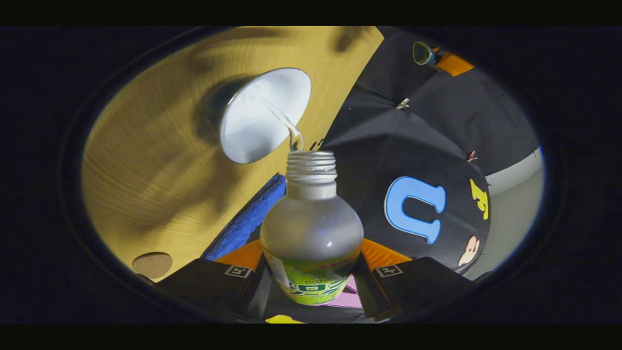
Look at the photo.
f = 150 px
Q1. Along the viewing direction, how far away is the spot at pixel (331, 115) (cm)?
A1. 47.9 centimeters, roughly.

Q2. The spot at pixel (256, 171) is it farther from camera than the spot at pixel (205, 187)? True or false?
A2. true

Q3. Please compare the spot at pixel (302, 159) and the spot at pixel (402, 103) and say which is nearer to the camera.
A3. The spot at pixel (302, 159) is closer to the camera.

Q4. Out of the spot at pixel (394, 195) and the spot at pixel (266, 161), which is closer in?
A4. The spot at pixel (266, 161) is the nearer one.

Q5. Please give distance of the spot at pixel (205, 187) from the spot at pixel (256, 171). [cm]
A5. Roughly 11.2 centimeters.

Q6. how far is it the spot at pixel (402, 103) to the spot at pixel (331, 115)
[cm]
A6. It's about 36.8 centimeters.

